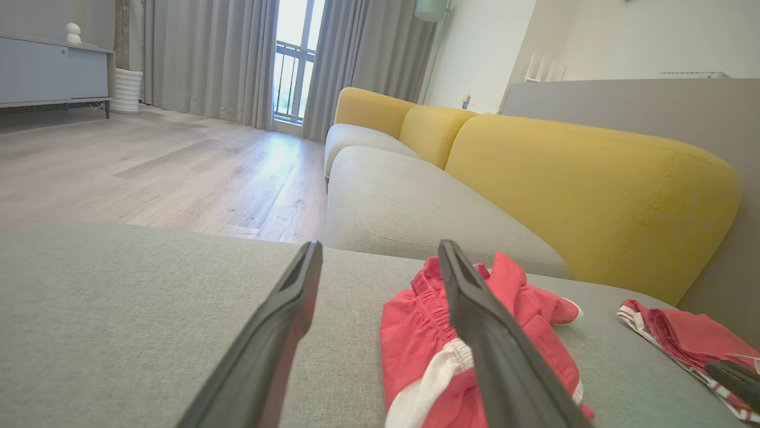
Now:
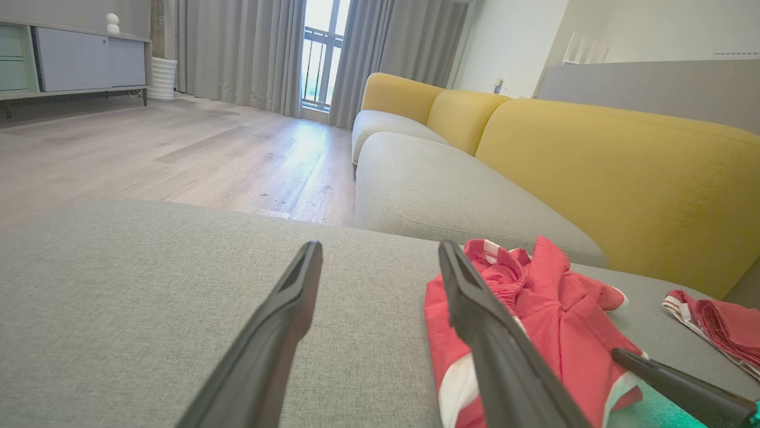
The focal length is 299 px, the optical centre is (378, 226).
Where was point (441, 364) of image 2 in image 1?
[391, 391]
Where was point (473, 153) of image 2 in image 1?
[443, 167]
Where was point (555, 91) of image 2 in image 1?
[519, 107]
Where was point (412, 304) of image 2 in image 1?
[369, 327]
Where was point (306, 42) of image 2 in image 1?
[278, 56]
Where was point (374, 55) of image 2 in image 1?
[346, 69]
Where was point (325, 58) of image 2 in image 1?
[297, 72]
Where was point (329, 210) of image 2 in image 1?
[300, 225]
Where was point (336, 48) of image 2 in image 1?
[309, 62]
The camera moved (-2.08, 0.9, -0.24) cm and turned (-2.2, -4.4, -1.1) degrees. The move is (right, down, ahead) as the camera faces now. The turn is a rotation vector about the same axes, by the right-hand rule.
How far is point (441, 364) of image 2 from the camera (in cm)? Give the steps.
Same point in image 1: (391, 391)
Lens distortion: small
Corrected for the turn = (391, 391) rotated by (2.2, 4.4, 1.1) degrees = (411, 378)
Parallax in x = 411 - 441 = -30 px
Pixels from centre = 411 - 378 = 33 px
Depth = (focal length × move right - pixels from centre × move ahead) / parallax = (299 × (-2.08) - 33 × (-0.24)) / (-30) = (-621.92 - (-7.92)) / (-30) = -614 / (-30) = 20.5 cm
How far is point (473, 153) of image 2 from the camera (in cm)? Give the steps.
Same point in image 1: (443, 167)
Lens distortion: small
Corrected for the turn = (443, 167) rotated by (2.2, 4.4, 1.1) degrees = (469, 155)
Parallax in x = 469 - 473 = -4 px, too small to triangulate
Depth by eye ≈ 170.7 cm
